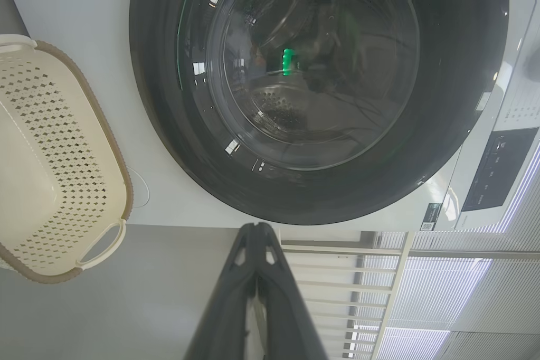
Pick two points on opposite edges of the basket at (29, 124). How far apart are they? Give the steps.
Real span: about 28.0 cm
Endpoints: (29, 38), (29, 278)
Apparent span = 278 - 38 = 240 px
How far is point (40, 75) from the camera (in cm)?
33.6
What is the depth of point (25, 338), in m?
0.39
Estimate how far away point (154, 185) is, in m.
0.51
